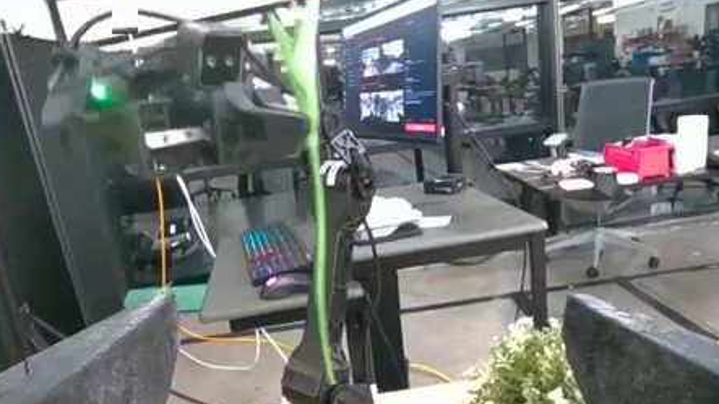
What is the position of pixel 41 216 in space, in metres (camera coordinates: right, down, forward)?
(-1.575, 0.072, 2.496)

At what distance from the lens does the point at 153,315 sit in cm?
9.1

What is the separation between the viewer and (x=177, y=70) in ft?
1.371

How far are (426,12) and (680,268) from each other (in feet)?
9.292

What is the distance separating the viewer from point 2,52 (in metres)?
2.358

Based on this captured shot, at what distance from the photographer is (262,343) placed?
278.3cm

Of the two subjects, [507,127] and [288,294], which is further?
[507,127]

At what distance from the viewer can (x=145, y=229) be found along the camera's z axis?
3497 mm

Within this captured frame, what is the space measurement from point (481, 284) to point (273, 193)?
148.6cm

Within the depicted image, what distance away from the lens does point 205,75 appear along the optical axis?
1.353 ft

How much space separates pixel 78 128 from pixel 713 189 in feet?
15.054

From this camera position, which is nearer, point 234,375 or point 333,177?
point 333,177

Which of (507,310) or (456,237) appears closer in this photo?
(456,237)

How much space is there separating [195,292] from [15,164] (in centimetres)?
130.6

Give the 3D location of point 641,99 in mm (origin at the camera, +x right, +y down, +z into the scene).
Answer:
(1651, -597, 3188)

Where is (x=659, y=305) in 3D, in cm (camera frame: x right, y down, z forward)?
(156.0, 54.4, 279.2)

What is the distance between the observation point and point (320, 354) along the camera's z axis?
63.2cm

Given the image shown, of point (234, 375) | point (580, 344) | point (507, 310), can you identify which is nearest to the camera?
point (580, 344)

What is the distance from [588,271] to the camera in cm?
327.1

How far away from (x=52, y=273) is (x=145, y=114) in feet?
8.641

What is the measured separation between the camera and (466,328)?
2.775m

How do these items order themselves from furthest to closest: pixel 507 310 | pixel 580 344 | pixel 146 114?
1. pixel 507 310
2. pixel 146 114
3. pixel 580 344

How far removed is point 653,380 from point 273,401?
233.7 cm
